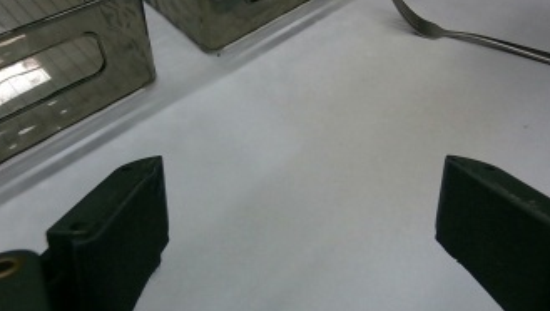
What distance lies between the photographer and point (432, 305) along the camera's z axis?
196 mm

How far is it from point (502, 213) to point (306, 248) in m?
0.139

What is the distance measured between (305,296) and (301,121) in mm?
116

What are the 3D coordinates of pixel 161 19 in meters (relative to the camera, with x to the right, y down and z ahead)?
(-0.092, -0.111, 0.291)

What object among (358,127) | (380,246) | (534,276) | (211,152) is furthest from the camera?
(358,127)

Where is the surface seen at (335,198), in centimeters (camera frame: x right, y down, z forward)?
(3.7, 2.6, 22.4)

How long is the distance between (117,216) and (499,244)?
0.260 feet

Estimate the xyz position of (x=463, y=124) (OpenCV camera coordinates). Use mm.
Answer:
(141, -23, 269)

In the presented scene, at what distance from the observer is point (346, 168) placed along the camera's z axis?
0.775 ft

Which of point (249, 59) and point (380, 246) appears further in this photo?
point (249, 59)

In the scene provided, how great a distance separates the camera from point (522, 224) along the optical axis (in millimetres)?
71

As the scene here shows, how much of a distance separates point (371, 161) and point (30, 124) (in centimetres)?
20.8

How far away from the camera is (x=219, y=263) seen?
0.195 metres

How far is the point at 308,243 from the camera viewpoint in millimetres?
207

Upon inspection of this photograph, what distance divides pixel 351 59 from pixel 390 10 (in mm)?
82

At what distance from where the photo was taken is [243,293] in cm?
18.8

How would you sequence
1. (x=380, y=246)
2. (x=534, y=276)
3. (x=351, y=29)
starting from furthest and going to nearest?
(x=351, y=29), (x=380, y=246), (x=534, y=276)

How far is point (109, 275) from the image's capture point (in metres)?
0.067

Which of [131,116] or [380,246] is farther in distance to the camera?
[131,116]

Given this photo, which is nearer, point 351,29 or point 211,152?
point 211,152

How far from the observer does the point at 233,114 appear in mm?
249

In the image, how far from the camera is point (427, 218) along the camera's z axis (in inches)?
8.81

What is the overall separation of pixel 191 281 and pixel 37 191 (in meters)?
0.104
